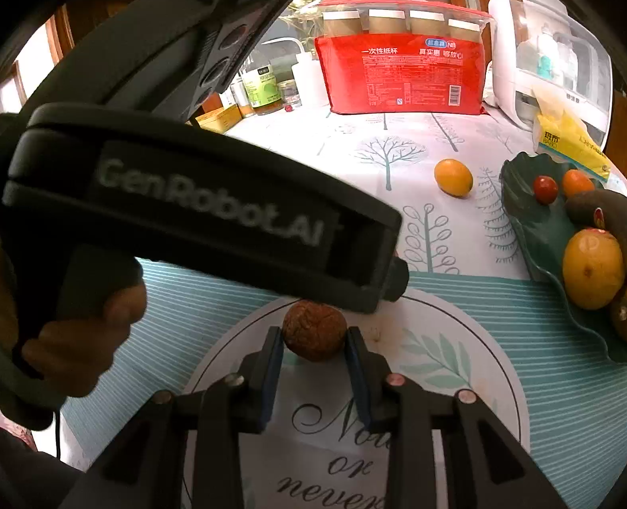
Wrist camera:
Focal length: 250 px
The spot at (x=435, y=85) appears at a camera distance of 0.289 meters.
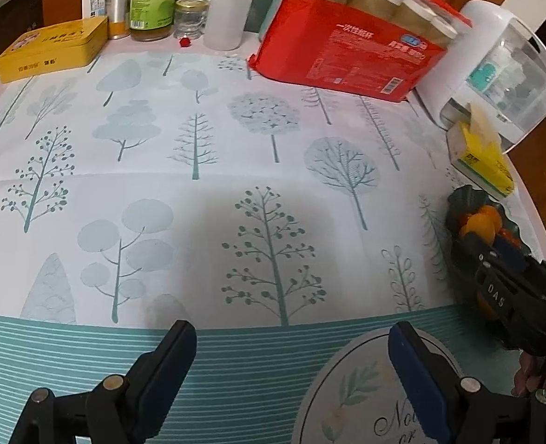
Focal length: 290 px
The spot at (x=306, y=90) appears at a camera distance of 0.382 meters.
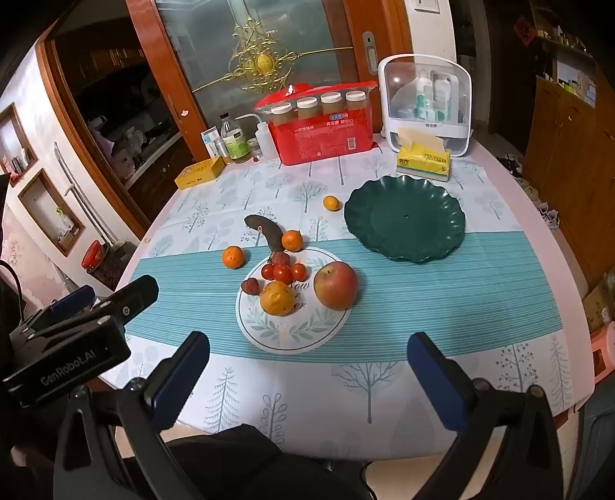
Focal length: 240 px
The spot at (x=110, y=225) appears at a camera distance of 1.187 meters.
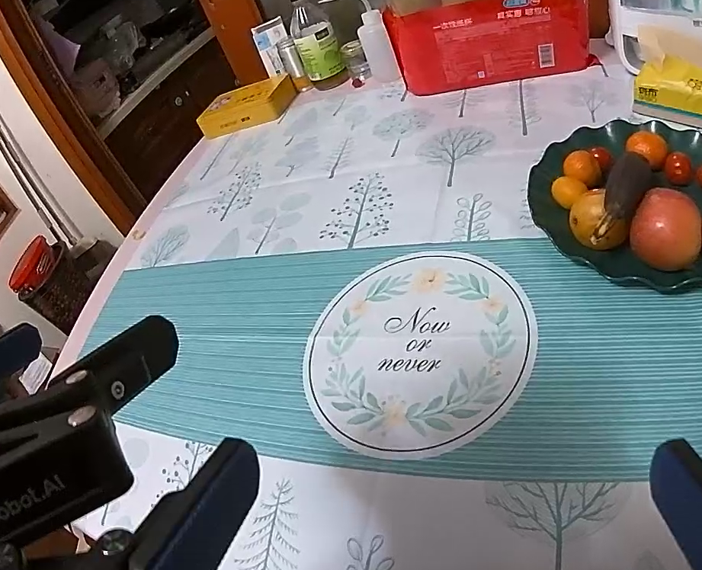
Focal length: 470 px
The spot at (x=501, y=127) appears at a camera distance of 0.548 meters.
